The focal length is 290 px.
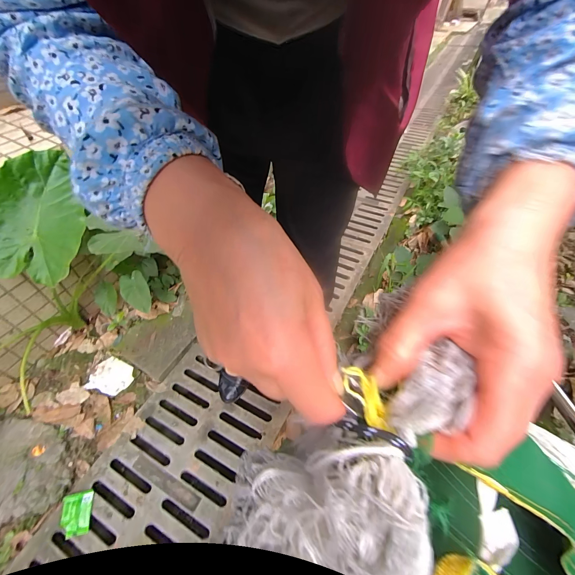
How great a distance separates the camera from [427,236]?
127.2 cm

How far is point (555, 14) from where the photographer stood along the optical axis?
0.182m

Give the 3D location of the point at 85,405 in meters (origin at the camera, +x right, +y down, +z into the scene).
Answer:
(-0.562, 0.328, 0.803)

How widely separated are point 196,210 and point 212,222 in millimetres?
11

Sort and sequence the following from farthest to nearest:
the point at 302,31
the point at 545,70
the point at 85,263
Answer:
1. the point at 85,263
2. the point at 302,31
3. the point at 545,70

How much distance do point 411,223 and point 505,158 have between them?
4.140 feet

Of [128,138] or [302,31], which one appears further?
[302,31]

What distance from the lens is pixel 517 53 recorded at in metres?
0.190

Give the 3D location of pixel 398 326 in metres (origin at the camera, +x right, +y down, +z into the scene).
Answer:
(0.059, 0.021, 0.154)

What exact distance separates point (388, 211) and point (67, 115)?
54.54 inches

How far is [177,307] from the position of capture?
0.992 m

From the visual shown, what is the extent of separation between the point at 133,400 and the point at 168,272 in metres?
0.432

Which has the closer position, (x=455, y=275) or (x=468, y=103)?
(x=455, y=275)

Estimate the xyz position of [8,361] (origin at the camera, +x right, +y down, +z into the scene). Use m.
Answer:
(-0.750, 0.198, 0.778)

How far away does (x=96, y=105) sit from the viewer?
0.170m

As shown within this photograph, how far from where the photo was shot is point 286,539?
0.129 meters

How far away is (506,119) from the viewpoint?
0.576 ft

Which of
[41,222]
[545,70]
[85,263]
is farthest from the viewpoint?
[85,263]

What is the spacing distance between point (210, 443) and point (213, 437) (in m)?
0.016

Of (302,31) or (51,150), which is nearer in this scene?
(302,31)

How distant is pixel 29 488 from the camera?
2.229 ft

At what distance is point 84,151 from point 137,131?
27 mm

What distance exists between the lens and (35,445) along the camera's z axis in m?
0.732
